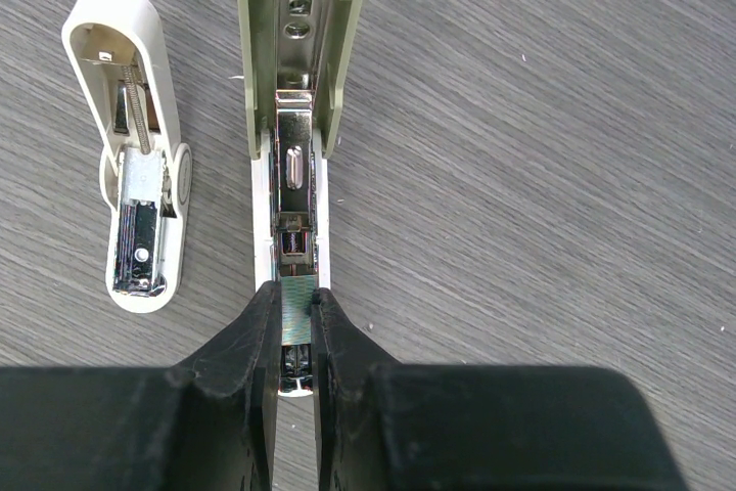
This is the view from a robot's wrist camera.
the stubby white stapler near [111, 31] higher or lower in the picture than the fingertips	Higher.
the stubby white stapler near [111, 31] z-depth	11.3 centimetres.
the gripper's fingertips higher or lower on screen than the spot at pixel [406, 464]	Higher.
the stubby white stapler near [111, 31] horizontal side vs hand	Left.
